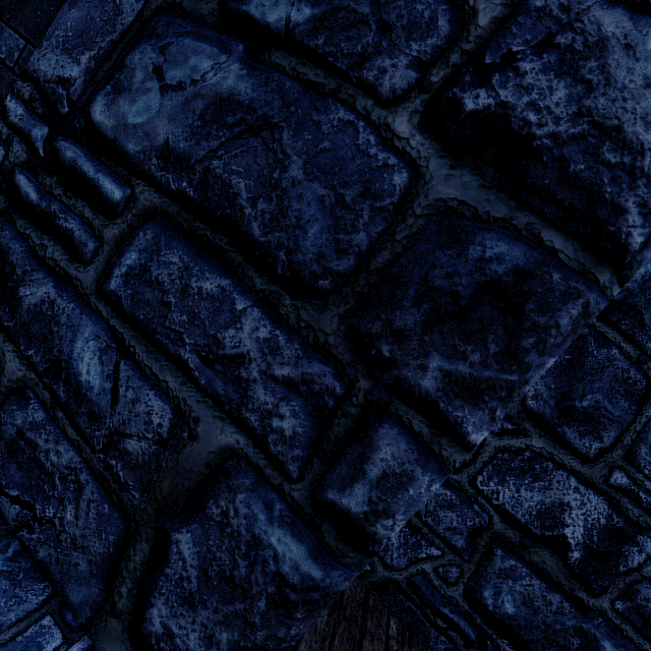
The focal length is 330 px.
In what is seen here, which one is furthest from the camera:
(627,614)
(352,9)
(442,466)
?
(627,614)

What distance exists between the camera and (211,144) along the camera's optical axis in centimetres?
117

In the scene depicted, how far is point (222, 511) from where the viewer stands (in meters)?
1.11

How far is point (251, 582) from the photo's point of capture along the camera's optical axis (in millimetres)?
1078

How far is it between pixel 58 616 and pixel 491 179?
2.15 meters

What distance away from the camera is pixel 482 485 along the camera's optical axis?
7.89 feet

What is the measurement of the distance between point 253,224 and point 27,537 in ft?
5.04

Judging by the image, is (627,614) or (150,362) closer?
(150,362)

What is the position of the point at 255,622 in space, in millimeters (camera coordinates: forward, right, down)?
(1078, -231, 982)

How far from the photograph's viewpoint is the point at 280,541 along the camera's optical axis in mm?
1062

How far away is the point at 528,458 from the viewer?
2348 millimetres

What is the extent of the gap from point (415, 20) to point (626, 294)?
2.30 metres

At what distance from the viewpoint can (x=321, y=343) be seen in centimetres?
106

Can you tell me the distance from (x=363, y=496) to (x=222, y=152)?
1262 mm

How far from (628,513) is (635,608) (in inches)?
24.5

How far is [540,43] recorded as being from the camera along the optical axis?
946 mm

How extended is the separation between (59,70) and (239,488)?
181 centimetres

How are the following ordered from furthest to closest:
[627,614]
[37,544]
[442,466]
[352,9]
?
[627,614] > [37,544] > [352,9] > [442,466]

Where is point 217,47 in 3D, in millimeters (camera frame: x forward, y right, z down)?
(1184, -394, -1012)

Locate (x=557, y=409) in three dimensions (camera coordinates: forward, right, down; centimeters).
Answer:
(232, 166, 60)

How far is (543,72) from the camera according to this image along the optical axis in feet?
3.09

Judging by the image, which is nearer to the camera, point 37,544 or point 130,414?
point 130,414

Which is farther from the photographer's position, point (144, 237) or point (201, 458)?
point (144, 237)
